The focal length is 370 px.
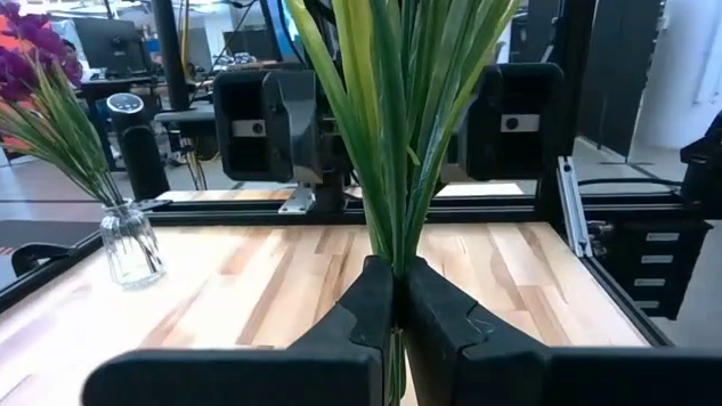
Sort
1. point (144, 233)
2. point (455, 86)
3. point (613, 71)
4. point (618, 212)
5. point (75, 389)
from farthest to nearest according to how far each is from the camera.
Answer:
point (613, 71), point (618, 212), point (144, 233), point (75, 389), point (455, 86)

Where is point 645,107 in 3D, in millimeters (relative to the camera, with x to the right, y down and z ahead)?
(2645, -887, 3404)

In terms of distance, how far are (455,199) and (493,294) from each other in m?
0.257

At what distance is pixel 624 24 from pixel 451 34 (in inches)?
165.00

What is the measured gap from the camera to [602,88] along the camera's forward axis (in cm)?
350.4

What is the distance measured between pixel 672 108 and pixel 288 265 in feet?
13.191

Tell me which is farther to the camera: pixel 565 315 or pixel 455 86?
pixel 565 315

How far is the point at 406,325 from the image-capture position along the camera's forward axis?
91 mm

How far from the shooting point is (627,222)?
1.902 ft

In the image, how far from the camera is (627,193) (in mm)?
628

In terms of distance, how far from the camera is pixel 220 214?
0.665m

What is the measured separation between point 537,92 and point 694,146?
559mm

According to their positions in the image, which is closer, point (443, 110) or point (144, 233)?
point (443, 110)

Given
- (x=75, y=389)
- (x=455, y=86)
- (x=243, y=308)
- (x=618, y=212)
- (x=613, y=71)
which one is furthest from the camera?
(x=613, y=71)

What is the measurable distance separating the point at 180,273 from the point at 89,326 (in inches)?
4.78

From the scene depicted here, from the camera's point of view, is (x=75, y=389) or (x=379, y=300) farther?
(x=75, y=389)

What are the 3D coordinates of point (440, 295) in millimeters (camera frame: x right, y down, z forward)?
(17, 20, 78)

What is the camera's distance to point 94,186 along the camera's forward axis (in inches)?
17.62

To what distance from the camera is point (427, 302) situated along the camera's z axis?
0.075 m

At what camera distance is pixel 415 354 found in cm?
8.3

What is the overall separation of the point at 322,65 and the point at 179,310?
0.422 metres

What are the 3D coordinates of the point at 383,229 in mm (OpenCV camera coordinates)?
(7, 8, 107)

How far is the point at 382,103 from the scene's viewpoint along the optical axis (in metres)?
0.100
